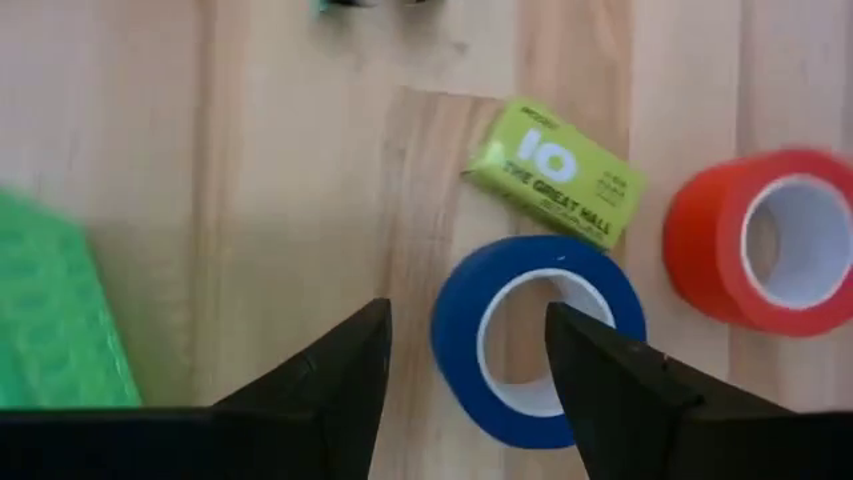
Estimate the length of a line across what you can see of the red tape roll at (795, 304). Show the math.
True size ≈ 5.3 cm
Edges: (758, 156), (758, 328)
Size in the image = 328 − 156 = 172 px
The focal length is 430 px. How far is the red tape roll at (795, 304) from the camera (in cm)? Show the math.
Depth = focal length × true size / size in the image = 430 × 5.3 / 172 = 13.2 cm
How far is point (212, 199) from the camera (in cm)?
13.2
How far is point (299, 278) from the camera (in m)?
0.135
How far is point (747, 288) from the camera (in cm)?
13.1
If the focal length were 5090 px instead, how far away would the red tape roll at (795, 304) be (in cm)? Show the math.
Depth = focal length × true size / size in the image = 5090 × 5.3 / 172 = 156.8 cm
